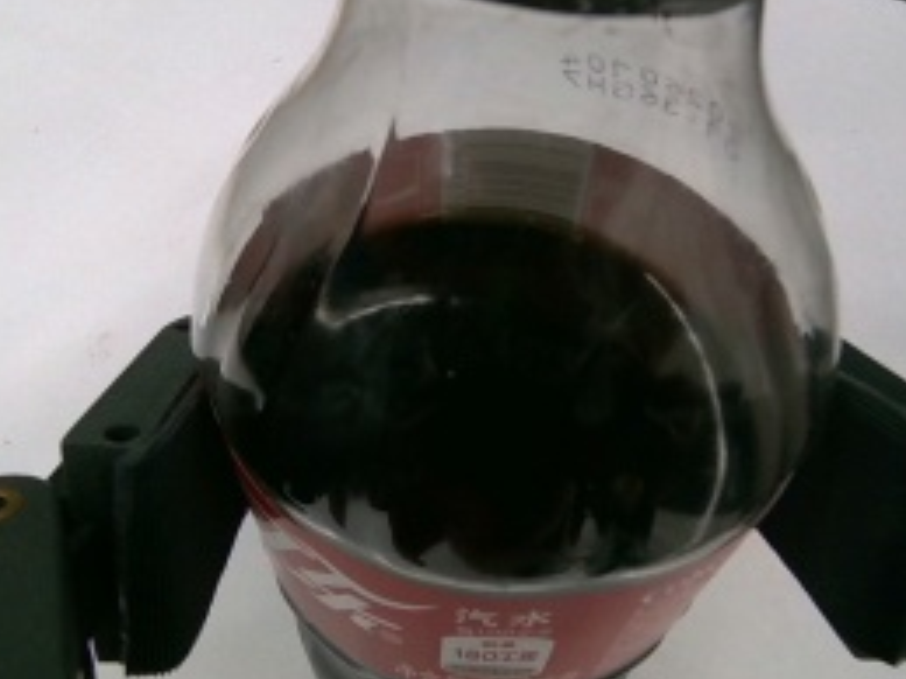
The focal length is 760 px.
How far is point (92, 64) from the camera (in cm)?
32.7
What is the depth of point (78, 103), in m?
0.311
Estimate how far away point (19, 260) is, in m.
0.257
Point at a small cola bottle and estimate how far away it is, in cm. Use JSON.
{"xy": [512, 334], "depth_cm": 6.6}
